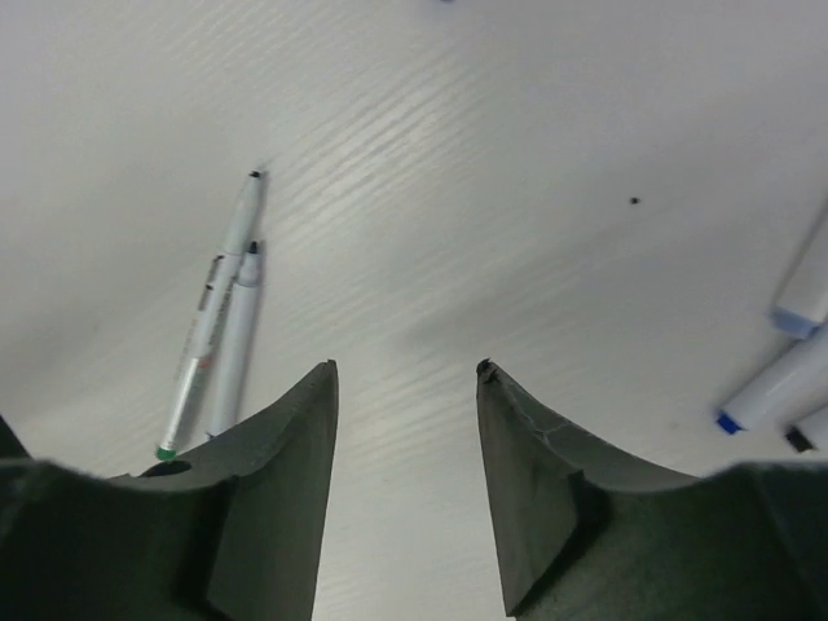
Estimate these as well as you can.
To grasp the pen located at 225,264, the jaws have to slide left.
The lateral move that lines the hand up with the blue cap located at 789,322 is 12 cm to the right.
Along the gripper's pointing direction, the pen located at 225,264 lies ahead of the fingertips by 5 cm.
